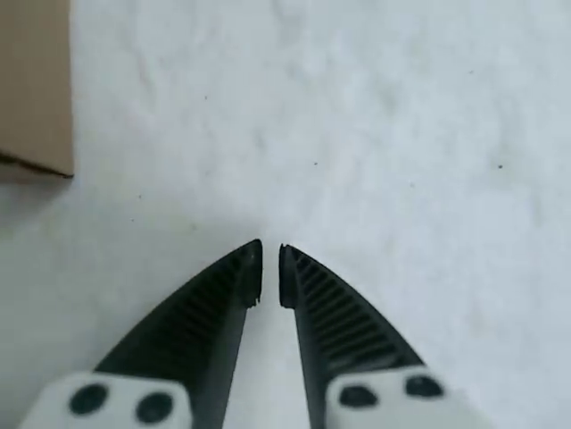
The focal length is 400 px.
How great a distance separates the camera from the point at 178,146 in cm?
17.5

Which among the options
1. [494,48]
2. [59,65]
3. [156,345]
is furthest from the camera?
[494,48]

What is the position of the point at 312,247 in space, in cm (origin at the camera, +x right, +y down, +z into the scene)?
(0.8, 1.4, 17.8)

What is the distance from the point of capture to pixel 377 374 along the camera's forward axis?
0.08 metres

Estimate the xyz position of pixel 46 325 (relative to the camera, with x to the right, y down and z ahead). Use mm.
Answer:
(-99, 44, 161)

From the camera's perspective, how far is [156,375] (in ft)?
0.27

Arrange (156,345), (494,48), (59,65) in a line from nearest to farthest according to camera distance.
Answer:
1. (156,345)
2. (59,65)
3. (494,48)

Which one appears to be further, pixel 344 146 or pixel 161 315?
pixel 344 146

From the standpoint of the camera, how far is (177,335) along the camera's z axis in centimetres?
9.6

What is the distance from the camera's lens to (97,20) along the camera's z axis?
0.578 ft

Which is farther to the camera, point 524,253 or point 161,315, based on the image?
point 524,253

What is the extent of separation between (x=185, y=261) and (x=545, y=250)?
16.7 cm

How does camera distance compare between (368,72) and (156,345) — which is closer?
(156,345)

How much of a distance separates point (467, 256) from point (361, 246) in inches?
1.97

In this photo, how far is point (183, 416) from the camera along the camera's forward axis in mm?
73

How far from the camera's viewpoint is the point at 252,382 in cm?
16.8

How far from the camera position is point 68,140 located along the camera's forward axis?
163 millimetres

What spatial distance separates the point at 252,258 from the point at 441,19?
0.498ft

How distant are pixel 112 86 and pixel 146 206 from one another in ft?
0.18

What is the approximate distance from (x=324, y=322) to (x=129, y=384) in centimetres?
4.7

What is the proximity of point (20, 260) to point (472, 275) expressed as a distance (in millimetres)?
195

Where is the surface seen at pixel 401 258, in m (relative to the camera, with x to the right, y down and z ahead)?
(0.048, 0.020, 0.183)

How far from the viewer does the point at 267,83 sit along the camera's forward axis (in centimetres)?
18.2
